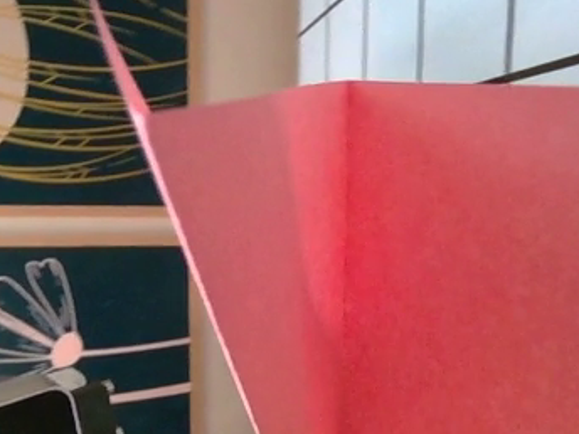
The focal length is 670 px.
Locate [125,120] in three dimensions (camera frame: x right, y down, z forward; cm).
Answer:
(-17.3, -10.0, 72.0)

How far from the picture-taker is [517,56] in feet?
1.000

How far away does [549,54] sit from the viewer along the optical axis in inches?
11.05

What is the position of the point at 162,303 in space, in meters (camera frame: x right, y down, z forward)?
(-0.141, 0.097, 0.734)

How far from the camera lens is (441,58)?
0.379m

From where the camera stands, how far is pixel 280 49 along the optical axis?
74.0 cm

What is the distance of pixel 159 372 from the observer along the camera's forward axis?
737 mm

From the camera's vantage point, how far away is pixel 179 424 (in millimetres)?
744

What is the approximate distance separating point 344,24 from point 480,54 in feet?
0.764

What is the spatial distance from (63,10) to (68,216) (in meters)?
0.208

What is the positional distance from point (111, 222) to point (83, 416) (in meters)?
0.526

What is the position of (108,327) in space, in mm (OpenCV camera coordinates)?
(-199, 122, 724)

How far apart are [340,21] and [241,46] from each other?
19.8cm

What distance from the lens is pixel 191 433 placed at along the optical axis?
748 millimetres

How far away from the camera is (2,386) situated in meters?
0.210

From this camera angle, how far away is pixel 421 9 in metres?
0.406

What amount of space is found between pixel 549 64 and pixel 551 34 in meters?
0.012

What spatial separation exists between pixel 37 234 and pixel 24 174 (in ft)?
0.210
